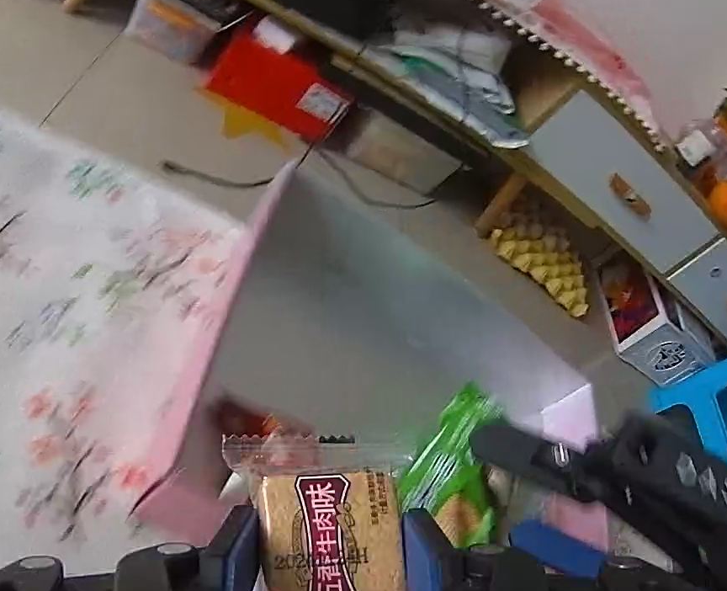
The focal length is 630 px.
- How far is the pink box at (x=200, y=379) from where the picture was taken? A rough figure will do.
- approximately 21 cm
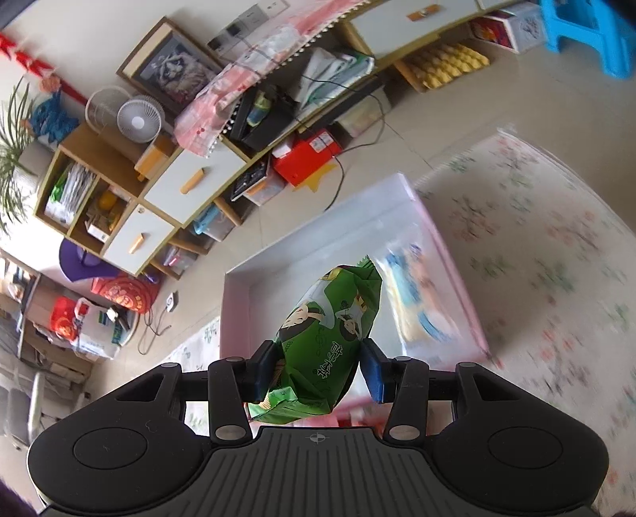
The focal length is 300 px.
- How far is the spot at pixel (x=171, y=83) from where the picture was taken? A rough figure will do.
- approximately 85 cm
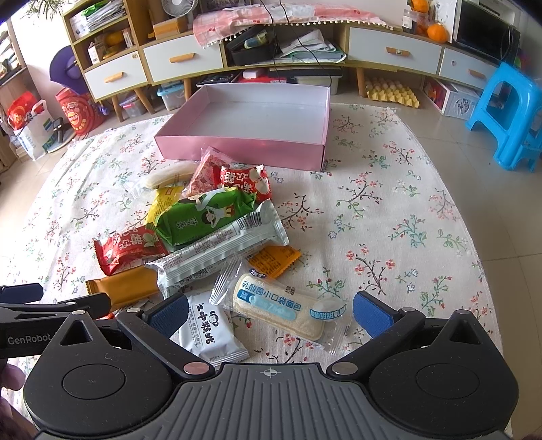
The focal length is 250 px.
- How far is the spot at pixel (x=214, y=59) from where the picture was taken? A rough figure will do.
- approximately 91 cm
